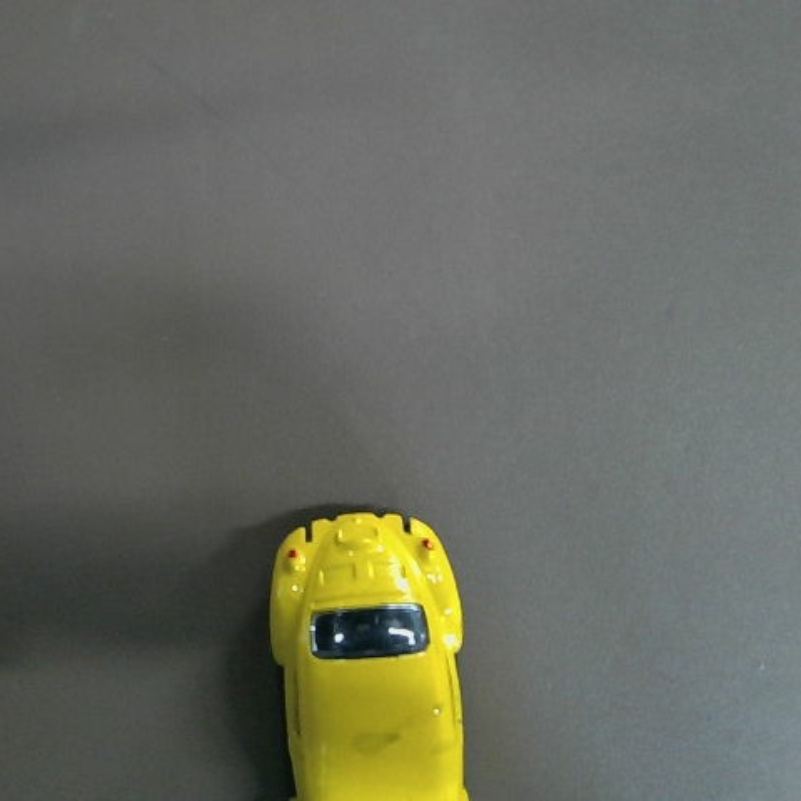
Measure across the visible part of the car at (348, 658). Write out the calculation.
True span ≈ 3.8 cm
Endpoints: (276, 661), (455, 654)
Span in the image = √((455 - 276)² + (661 - 654)²) = 179 px
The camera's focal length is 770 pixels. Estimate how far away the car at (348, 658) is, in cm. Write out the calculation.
Distance = focal length × true span / span in the image = 770 × 3.8 / 179 = 16.3 cm
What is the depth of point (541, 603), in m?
0.192
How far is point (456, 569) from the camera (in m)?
0.191
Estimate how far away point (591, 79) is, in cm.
18.6
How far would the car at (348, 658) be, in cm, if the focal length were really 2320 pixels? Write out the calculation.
Distance = focal length × true span / span in the image = 2320 × 3.8 / 179 = 49.3 cm
